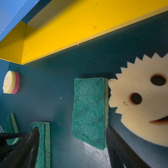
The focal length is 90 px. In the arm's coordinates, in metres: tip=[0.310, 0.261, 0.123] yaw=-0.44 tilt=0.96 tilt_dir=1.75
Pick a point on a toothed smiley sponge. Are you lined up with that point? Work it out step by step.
Toothed smiley sponge: at (161, 101)
Spot straight below the gripper: (103, 119)
Error right in the image ≈ 0.078 m
Error up in the image ≈ 0.025 m
Image right, in the arm's axes = (cos(yaw), sin(yaw)) = (cos(-0.44), sin(-0.44)) = (0.905, -0.426)
Image up, in the arm's axes = (-sin(yaw), cos(yaw)) = (0.426, 0.905)
Move = error right × image right + error up × image up = 0.078 × (0.905, -0.426) + 0.025 × (0.426, 0.905) = (0.081, -0.011) m
Goal = tip + move = (0.310, 0.261) + (0.081, -0.011) = (0.391, 0.250) m
Distance to move = √(0.081² + (-0.011)²) = 0.082 m
Lined up (within 0.02 m)? 0.082 ≥ 0.02, so no
